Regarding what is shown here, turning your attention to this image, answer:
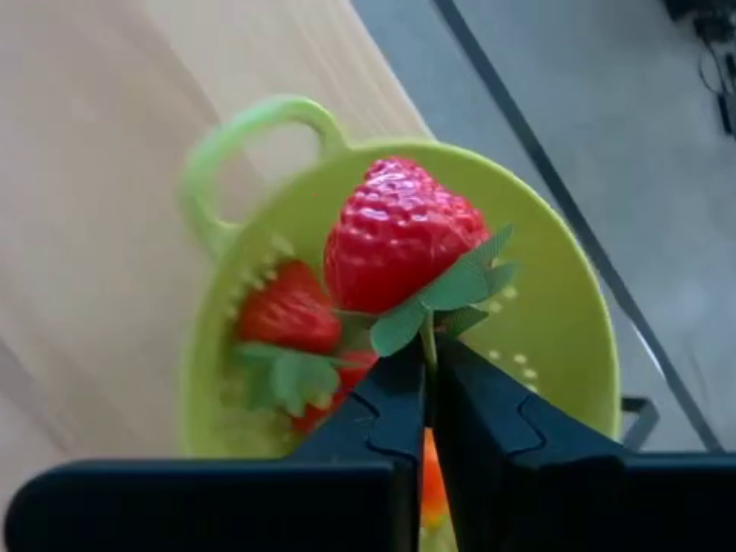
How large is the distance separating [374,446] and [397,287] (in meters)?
0.04

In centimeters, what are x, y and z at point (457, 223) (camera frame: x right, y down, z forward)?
(1.9, -1.1, 10.5)

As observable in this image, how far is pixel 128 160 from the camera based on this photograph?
189 mm

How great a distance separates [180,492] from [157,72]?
7.89 inches

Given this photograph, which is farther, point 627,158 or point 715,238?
point 715,238

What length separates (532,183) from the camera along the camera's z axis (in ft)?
5.42

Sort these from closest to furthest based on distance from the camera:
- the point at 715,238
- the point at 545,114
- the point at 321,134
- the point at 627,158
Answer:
the point at 321,134 < the point at 545,114 < the point at 627,158 < the point at 715,238

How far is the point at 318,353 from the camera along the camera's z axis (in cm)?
16.2

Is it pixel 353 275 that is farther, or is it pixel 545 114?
pixel 545 114

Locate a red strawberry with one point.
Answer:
[402,230]

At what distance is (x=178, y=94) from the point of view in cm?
20.0

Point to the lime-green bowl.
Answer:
(561,331)

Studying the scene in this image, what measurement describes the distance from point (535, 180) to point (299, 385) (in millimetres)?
1653

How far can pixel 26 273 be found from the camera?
172mm

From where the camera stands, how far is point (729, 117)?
222.0cm

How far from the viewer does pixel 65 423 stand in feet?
0.56

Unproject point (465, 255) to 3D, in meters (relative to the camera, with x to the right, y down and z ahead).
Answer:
(0.020, -0.004, 0.101)

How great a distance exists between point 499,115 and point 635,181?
66.7 centimetres

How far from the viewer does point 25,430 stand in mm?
166
